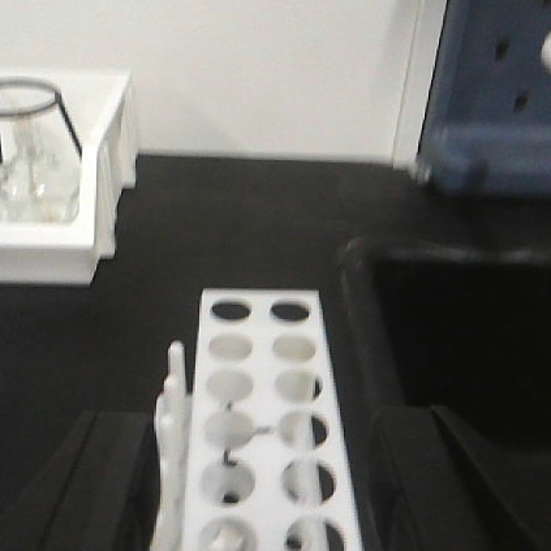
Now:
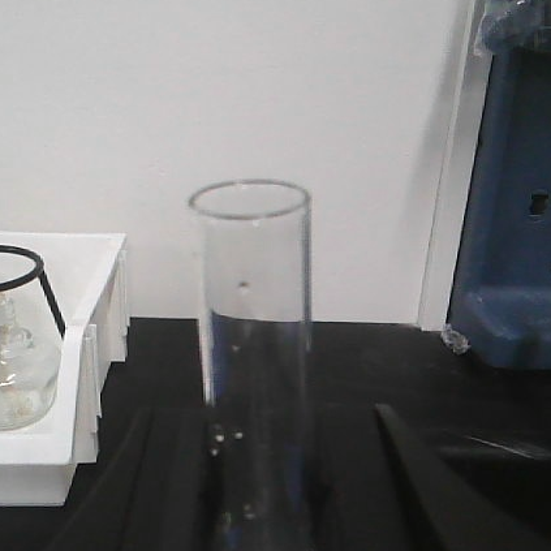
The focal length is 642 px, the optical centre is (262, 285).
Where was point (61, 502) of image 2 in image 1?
[88, 283]
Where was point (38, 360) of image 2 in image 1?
[62, 176]
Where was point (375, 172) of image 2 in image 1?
[356, 16]
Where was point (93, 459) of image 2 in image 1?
[111, 251]
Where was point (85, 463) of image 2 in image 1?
[106, 257]
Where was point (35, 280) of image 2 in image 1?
[55, 107]
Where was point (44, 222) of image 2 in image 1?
[59, 63]
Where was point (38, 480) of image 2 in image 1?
[69, 263]
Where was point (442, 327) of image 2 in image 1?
[411, 161]
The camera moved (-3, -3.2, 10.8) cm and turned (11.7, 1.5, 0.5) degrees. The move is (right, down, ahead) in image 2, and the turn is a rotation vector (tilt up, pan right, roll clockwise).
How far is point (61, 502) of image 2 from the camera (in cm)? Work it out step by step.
Match in image 1: (88, 283)
Lens distortion: small
With the camera's turn undone = (88, 283) rotated by (-11.7, -1.5, -0.5) degrees = (66, 418)
Shift in y = 418 − 502 = -84 px
Pixels from centre = 418 − 285 = 133 px
Depth = (focal length × move down − pixels from centre × move ahead) ÷ shift = (642 × (-3.2) − 133 × 10.8) ÷ (-84) = (-2054.4 − 1436.4) ÷ (-84) = -3490.8 ÷ (-84) = 41.6 cm
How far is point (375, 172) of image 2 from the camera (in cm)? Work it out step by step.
Match in image 1: (356, 16)
Lens distortion: small
With the camera's turn undone = (356, 16) rotated by (-11.7, -1.5, -0.5) degrees = (332, 160)
Shift in x = 332 − 375 = -43 px
Pixels from centre = 332 − 262 = 70 px
Depth = (focal length × move right − pixels from centre × move ahead) ÷ shift = (642 × (-3) − 70 × 10.8) ÷ (-43) = (-1926 − 756) ÷ (-43) = -2682 ÷ (-43) = 62.4 cm
